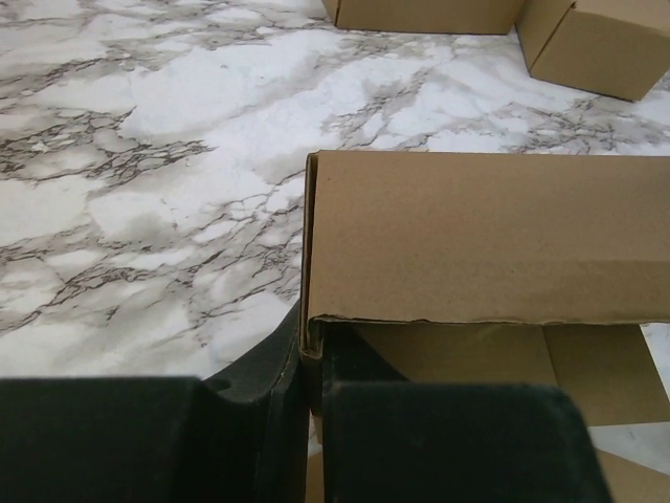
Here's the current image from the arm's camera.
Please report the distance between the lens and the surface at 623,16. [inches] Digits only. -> 12.7
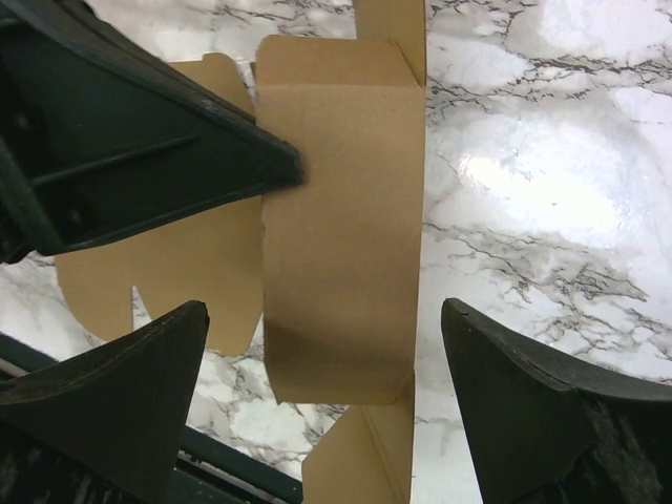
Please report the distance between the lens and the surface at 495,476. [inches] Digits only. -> 4.0
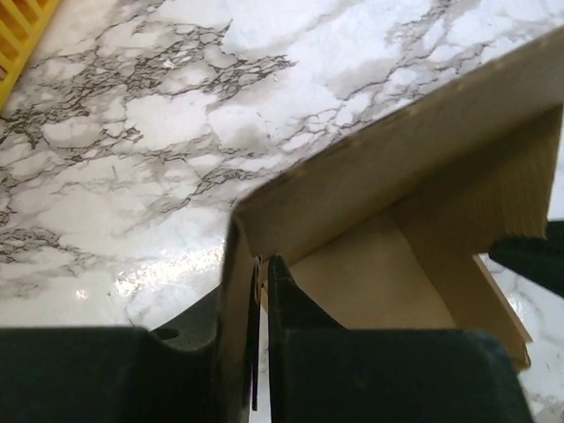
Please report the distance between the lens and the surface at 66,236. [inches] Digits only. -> 9.9
